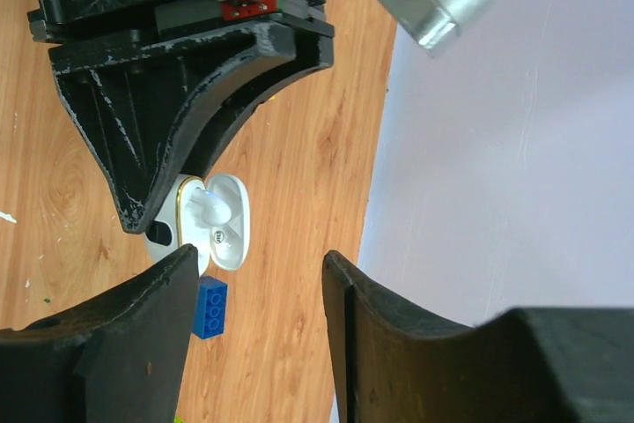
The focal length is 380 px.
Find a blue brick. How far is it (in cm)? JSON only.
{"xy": [209, 322], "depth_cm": 45.0}
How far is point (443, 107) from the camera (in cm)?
67.0
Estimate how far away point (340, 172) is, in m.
0.66
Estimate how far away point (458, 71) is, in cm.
65.5
